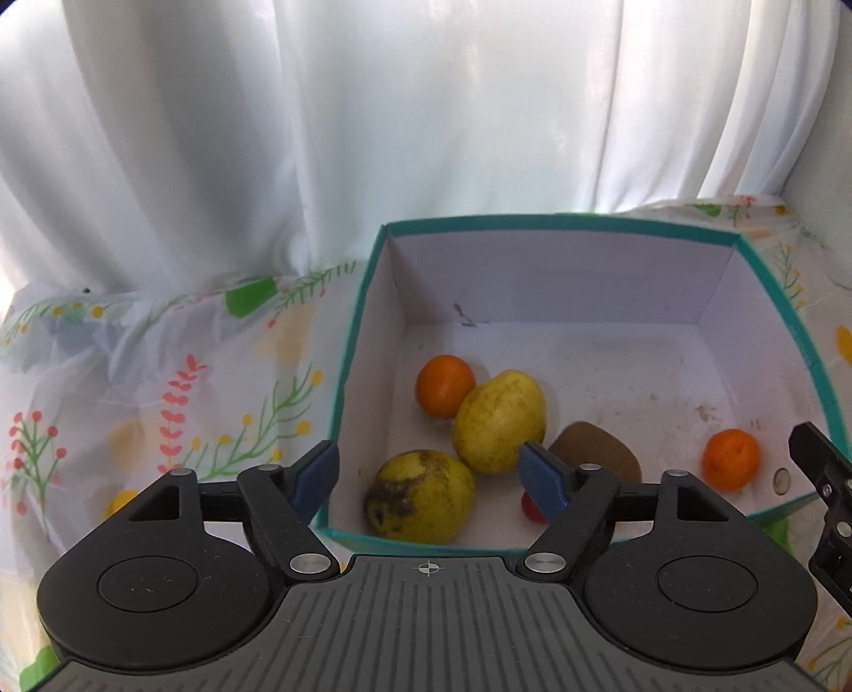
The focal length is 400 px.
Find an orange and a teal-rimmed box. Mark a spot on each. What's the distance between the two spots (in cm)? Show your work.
Orange: pixel (445, 380), depth ≈ 27.2 cm
Teal-rimmed box: pixel (546, 274), depth ≈ 29.5 cm
Gap in the image plane ≈ 11.2 cm
Depth gap = 29.5 - 27.2 = 2.3 cm
Straight-line distance = √(gap in the image plane² + depth gap²) = √(11.2² + 2.3²) = 11.4 cm
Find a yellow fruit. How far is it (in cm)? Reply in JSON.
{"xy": [421, 496], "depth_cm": 20.2}
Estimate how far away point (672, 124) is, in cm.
33.5
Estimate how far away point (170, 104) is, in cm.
22.1
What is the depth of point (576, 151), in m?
0.362
